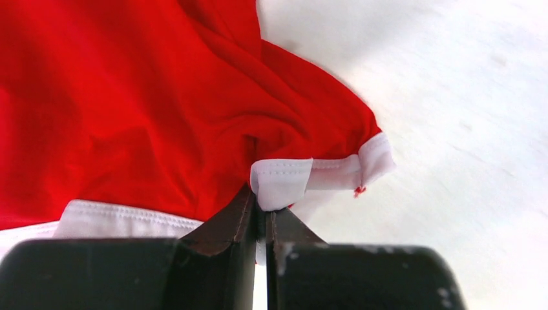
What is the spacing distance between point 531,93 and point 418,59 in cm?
6.2

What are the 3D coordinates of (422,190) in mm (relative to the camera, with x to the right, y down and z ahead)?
(91, 19, 169)

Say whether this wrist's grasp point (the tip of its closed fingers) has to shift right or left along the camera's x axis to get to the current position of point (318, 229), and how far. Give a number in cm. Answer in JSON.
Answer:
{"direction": "right", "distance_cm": 3.6}

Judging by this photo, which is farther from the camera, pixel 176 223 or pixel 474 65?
pixel 176 223

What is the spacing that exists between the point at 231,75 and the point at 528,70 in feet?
0.46

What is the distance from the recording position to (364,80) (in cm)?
13.6

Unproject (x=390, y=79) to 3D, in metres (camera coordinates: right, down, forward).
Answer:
(0.057, -0.039, 0.135)

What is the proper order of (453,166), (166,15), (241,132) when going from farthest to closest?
(453,166)
(241,132)
(166,15)

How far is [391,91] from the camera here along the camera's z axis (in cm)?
13.8

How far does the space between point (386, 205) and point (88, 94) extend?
177 mm

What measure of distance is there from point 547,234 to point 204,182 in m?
0.23

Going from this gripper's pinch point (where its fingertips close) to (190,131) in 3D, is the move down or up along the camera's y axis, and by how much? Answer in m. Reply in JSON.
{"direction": "up", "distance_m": 0.031}

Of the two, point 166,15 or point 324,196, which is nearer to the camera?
point 166,15

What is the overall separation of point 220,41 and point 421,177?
0.13 m

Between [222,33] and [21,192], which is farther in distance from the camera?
[21,192]

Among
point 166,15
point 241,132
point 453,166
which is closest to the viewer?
point 166,15

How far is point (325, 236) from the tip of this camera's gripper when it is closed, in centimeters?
7.0

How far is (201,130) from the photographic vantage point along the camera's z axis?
0.14 metres

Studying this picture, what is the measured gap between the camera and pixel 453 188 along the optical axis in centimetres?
16.8

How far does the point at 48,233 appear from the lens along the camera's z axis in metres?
0.17

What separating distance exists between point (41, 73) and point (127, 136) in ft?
0.15

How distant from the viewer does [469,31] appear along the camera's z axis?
0.404 feet

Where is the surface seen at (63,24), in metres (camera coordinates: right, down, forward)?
(-0.090, -0.058, 0.119)

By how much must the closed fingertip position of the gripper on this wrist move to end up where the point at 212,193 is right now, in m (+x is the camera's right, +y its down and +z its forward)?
(-0.028, 0.002, 0.004)

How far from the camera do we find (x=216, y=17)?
0.12 m

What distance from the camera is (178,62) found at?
12.5cm

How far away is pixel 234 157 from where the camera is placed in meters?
0.14
